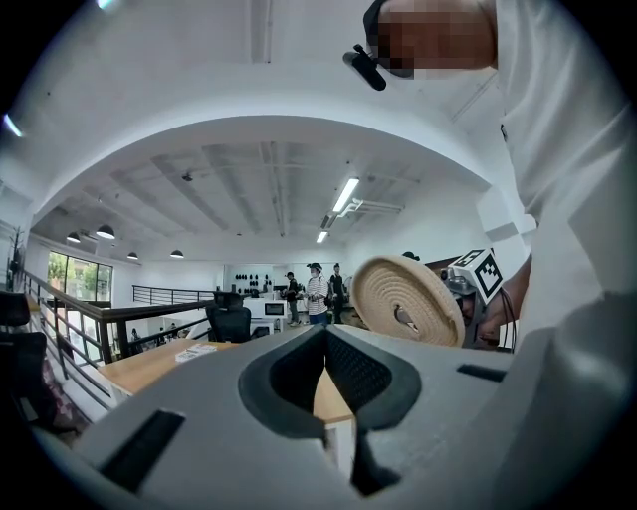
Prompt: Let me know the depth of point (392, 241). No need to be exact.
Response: 357 cm

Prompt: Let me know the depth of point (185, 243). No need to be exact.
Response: 537 cm

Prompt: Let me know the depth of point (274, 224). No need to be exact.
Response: 559 cm

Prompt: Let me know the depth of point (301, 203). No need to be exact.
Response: 413 cm

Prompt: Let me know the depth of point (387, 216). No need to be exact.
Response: 373 cm

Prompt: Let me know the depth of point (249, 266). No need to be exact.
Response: 571 cm

